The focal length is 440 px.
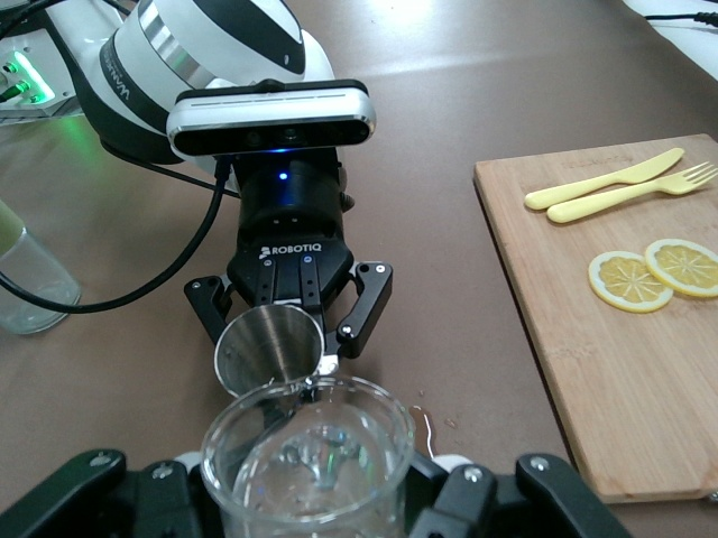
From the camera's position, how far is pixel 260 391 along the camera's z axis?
131 mm

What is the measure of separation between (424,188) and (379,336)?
195 mm

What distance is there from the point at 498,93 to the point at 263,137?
1.502 ft

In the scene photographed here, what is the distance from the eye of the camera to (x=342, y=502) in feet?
0.363

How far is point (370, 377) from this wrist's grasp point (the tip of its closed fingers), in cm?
16.5

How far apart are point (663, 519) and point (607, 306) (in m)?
0.137

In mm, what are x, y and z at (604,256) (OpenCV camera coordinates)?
(194, -12, 346)

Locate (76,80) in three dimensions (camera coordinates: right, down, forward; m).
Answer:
(-0.221, -0.148, 0.333)

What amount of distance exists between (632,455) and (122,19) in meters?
0.481

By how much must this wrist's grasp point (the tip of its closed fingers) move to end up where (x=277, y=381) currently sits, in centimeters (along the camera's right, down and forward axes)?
(-3.1, -0.4, 5.4)

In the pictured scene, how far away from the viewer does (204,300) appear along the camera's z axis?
25.2 centimetres

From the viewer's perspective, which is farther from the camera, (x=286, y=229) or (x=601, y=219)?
(x=601, y=219)

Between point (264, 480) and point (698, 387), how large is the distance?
0.286m

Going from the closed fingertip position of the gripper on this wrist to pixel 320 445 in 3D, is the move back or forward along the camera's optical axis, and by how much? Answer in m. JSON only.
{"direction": "back", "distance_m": 0.038}

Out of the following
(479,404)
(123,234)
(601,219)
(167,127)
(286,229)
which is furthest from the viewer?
(123,234)

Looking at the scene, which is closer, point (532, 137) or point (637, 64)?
point (532, 137)

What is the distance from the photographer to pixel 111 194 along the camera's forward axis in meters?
0.550

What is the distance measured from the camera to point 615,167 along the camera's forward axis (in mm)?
425

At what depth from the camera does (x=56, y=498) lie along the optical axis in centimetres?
8.7

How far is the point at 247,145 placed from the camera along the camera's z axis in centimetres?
24.6

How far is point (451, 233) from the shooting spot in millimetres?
419

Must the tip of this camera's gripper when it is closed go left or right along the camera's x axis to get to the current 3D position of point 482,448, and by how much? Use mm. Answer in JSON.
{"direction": "right", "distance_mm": 89}

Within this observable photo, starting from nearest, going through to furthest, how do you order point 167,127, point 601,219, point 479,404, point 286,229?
point 167,127, point 286,229, point 479,404, point 601,219

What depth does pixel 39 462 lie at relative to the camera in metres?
0.316

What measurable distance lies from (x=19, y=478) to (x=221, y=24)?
1.146 ft

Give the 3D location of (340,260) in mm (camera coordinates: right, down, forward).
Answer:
(-13, -6, 263)

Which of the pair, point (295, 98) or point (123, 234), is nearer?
point (295, 98)
